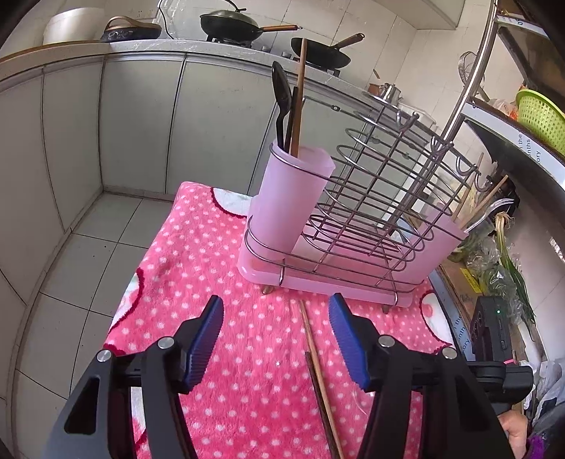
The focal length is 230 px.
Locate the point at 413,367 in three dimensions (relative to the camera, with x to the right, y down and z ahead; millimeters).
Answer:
(48, 49, 60)

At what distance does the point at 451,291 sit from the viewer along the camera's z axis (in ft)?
1.25

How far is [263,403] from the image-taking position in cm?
16.5

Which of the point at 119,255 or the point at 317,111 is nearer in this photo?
the point at 119,255

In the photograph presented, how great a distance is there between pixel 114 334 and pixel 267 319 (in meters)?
0.17

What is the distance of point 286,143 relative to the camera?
0.20 m

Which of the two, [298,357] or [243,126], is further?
[243,126]

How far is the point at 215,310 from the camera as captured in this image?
0.318ft

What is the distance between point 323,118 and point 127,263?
3.163 feet

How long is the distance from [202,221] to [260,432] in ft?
0.91

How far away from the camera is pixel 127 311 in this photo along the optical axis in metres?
0.18

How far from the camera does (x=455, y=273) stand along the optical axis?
1.401ft

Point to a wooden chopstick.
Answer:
(298, 96)

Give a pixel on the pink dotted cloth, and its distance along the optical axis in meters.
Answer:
(192, 271), 0.252 meters

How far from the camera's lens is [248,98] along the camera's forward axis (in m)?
0.76

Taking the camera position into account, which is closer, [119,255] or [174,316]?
[174,316]

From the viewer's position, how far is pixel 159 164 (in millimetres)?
876

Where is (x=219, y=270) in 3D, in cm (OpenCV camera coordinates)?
(-7.7, 5.0, 26.7)

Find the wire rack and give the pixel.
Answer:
(357,213)

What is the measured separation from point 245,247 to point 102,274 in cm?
72.7
